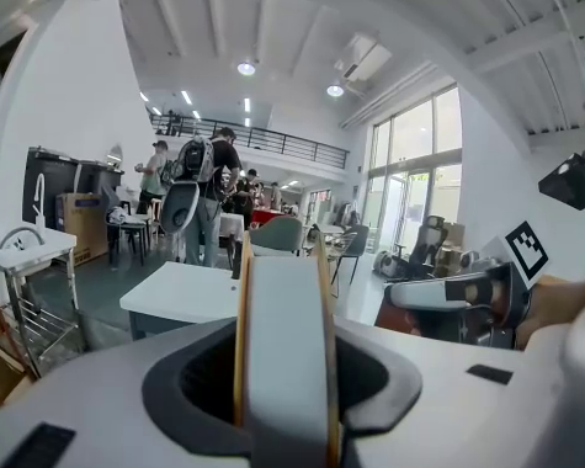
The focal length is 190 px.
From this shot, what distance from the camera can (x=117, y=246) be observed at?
6.411 feet

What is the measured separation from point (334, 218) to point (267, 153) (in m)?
3.454

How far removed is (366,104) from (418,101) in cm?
171.1

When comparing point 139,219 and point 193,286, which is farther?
point 139,219

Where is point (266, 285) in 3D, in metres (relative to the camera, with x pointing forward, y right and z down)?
(0.092, -0.013, 0.026)

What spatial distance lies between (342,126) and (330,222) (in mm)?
3853

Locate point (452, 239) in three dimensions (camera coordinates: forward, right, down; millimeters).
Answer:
(3125, 3170, 143)

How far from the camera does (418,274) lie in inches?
104.89

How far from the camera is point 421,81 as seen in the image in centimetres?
358.1

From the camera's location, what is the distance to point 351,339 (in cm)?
7.8

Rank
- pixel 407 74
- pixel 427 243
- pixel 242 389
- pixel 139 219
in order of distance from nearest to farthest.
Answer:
pixel 242 389 → pixel 139 219 → pixel 427 243 → pixel 407 74

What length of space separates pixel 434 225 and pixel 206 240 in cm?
316.9

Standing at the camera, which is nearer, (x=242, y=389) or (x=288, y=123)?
(x=242, y=389)

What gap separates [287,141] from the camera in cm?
652.0

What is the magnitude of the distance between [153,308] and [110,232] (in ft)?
7.665

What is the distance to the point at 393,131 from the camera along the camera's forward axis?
18.673ft

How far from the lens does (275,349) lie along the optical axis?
0.079 metres

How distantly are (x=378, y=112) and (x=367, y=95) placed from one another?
707mm

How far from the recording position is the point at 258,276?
94mm

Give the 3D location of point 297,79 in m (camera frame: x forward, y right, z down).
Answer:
(4.821, 0.230, -4.847)

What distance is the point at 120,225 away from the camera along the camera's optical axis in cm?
169.2

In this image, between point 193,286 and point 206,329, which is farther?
point 193,286

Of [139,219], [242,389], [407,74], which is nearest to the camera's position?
[242,389]
